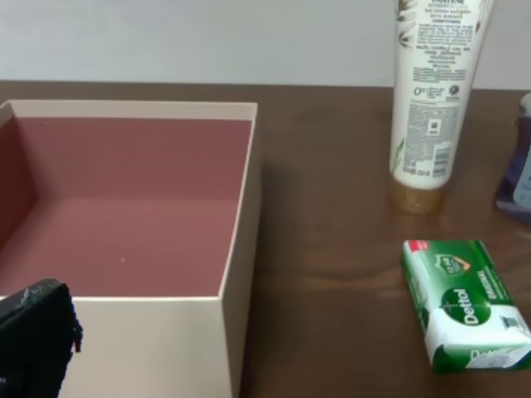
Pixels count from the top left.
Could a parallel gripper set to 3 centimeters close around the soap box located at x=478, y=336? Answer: nope
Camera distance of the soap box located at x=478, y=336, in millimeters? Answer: Roughly 262 millimeters from the viewpoint.
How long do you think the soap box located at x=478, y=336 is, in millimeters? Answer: Roughly 83 millimeters.
